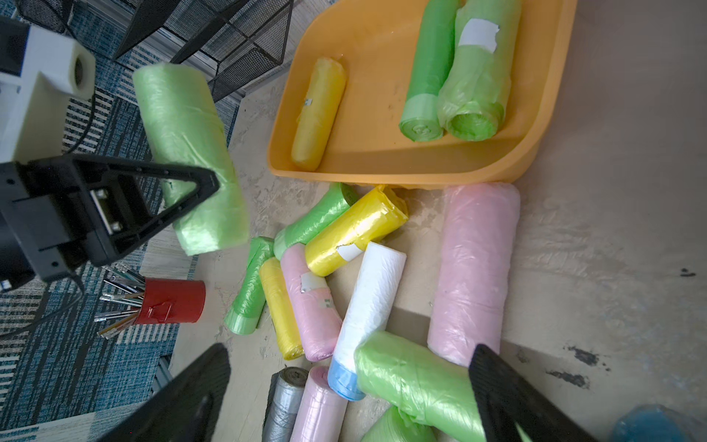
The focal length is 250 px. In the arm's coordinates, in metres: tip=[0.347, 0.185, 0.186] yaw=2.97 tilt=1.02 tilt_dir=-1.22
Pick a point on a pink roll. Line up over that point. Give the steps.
Pink roll: at (482, 215)
Going straight down, the gripper lands at: (459, 342)
Offset right in the image ~ 0.033 m
Offset up in the image ~ 0.087 m
Image right, in the arm's axes = (cos(yaw), sin(yaw)) = (cos(2.97), sin(2.97)) = (-0.985, 0.171)
Image up, in the arm's axes = (-sin(yaw), cos(yaw)) = (-0.171, -0.985)
Move = offset right * image right + offset up * image up = 0.033 * (-0.985, 0.171) + 0.087 * (-0.171, -0.985) = (-0.047, -0.080) m
Target = tip + move = (0.347, 0.185) + (-0.047, -0.080) = (0.300, 0.105) m
Distance to move = sqrt((-0.047)**2 + (-0.080)**2) = 0.093 m
Lined up to begin with (within 0.02 m)? 0.093 >= 0.02, so no
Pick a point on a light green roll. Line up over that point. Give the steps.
Light green roll: at (340, 197)
Going straight down, the gripper lands at: (459, 342)
Offset right in the image ~ -0.121 m
Offset up in the image ~ 0.149 m
Image right, in the arm's axes = (cos(yaw), sin(yaw)) = (cos(2.97), sin(2.97)) = (-0.985, 0.171)
Image up, in the arm's axes = (-sin(yaw), cos(yaw)) = (-0.171, -0.985)
Move = offset right * image right + offset up * image up = -0.121 * (-0.985, 0.171) + 0.149 * (-0.171, -0.985) = (0.094, -0.167) m
Target = tip + move = (0.347, 0.185) + (0.094, -0.167) = (0.441, 0.018) m
Distance to move = sqrt(0.094**2 + (-0.167)**2) = 0.192 m
Lined up to begin with (within 0.02 m)? 0.192 >= 0.02, so no
